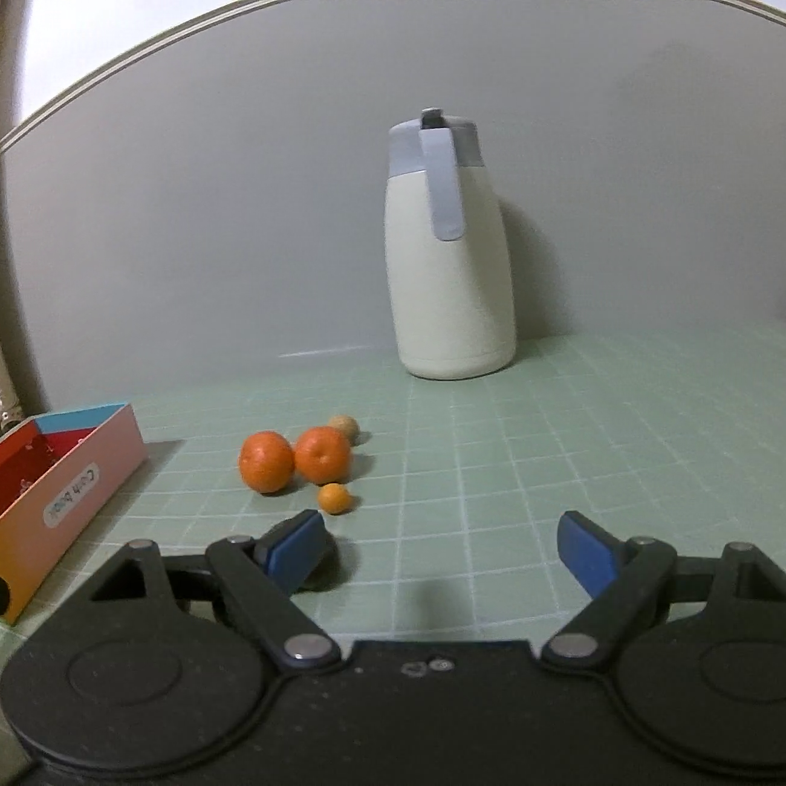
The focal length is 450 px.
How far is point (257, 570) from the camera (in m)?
0.08
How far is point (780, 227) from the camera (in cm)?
50.6
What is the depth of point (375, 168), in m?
0.50
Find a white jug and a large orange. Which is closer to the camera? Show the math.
White jug: pixel (448, 266), depth ≈ 41.5 cm
Large orange: pixel (324, 451), depth ≈ 29.6 cm
Compare the depths: 29.6 < 41.5
Closer to the camera: large orange
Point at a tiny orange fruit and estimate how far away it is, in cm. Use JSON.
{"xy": [334, 497], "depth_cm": 27.0}
